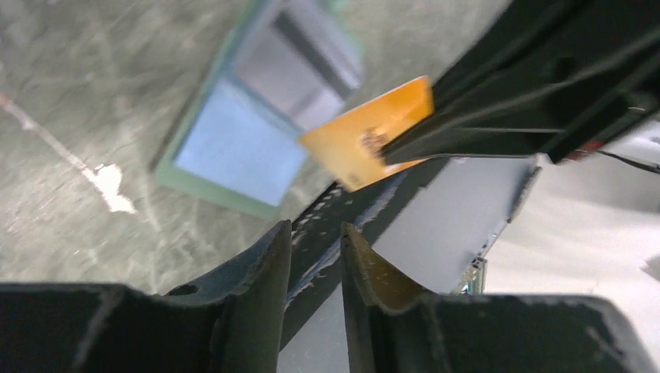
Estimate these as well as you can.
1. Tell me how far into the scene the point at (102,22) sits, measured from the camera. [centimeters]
I'd say 15.5cm.
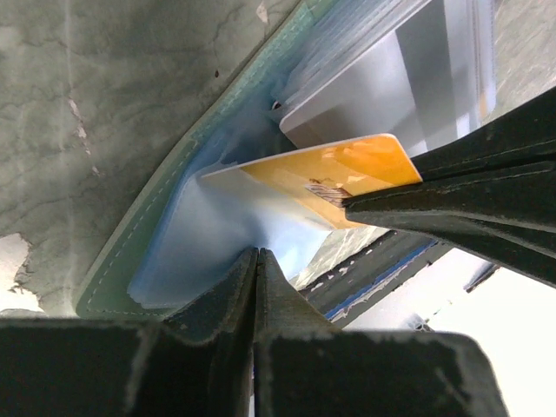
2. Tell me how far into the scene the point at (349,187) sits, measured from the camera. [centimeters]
I'd say 11.5cm.
